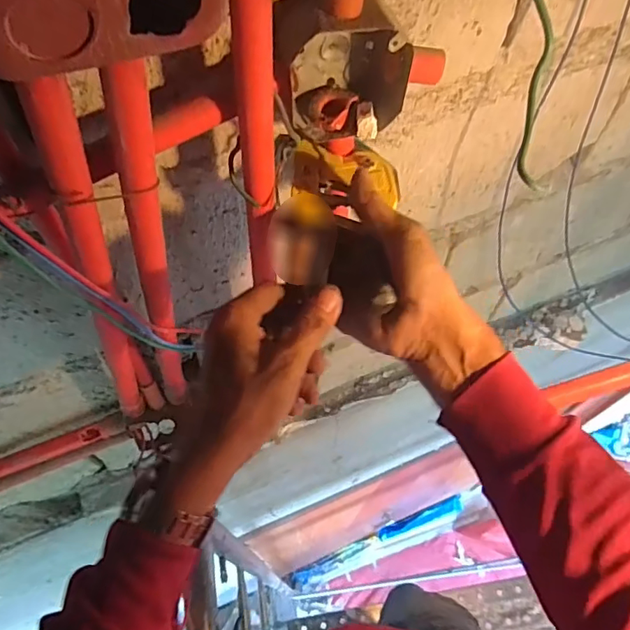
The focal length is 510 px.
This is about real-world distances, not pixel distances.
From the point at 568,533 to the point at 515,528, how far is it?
3.7cm

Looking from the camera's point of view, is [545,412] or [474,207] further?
[474,207]

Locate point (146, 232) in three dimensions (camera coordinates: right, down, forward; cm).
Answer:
(-13.0, -6.4, 39.1)

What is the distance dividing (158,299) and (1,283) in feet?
0.48

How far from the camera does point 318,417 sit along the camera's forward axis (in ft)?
3.44

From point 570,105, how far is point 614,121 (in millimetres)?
122

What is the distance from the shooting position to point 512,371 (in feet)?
1.19

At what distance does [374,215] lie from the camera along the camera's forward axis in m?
0.39

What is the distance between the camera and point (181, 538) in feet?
1.02

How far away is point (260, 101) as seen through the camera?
0.35 m

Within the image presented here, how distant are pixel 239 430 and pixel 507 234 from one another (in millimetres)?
656

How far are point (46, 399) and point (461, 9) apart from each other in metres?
0.64

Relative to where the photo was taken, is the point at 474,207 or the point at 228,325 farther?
the point at 474,207

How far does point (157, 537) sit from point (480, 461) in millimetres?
225

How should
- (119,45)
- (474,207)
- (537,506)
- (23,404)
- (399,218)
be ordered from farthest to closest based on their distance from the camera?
(474,207), (23,404), (399,218), (537,506), (119,45)

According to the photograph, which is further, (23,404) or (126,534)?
(23,404)

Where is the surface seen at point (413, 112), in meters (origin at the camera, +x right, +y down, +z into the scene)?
(0.097, -0.200, 0.510)

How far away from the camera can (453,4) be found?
42.8cm

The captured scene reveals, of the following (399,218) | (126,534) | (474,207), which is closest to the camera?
(126,534)

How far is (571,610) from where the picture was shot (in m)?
0.34

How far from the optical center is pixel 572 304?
1.17 metres

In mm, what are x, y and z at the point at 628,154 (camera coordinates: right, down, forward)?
(465, -238, 779)

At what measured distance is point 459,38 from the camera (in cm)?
45.7
